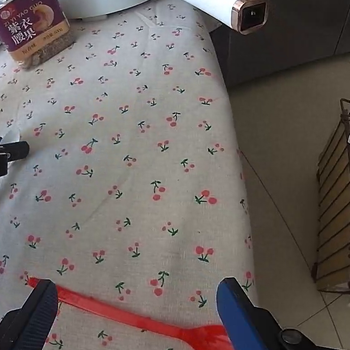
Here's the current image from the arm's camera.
Prompt: Of the point at column 152, row 20 and the red plastic spoon at column 137, row 320, which is a longer way from the camera? Use a full sentence.
Response: Between the red plastic spoon at column 137, row 320 and the point at column 152, row 20, the one that lies farther from the camera is the point at column 152, row 20.

Prompt: Let me know the depth of the point at column 105, row 123. Use a full sentence.
Response: The z-distance from the camera to the point at column 105, row 123 is 27.2cm.

Prompt: Estimate depth: the point at column 209, row 100. Use a full sentence.
Response: The point at column 209, row 100 has a depth from the camera of 27.3cm.

Prompt: I want the one farther from the camera, the point at column 3, row 70 or the point at column 275, row 278. Use a full sentence.
Response: Of the point at column 3, row 70 and the point at column 275, row 278, the more remote from the camera is the point at column 275, row 278.

Prompt: What's the range from the camera to the point at column 141, row 189? Use a full sentence.
Response: The distance from the camera to the point at column 141, row 189 is 23.2cm.

Prompt: Report the point-to-point distance between the point at column 275, row 278 and the red plastic spoon at column 137, row 320. Use a full sentence.
Response: Measured in 3D, the distance from the point at column 275, row 278 to the red plastic spoon at column 137, row 320 is 38.2cm.

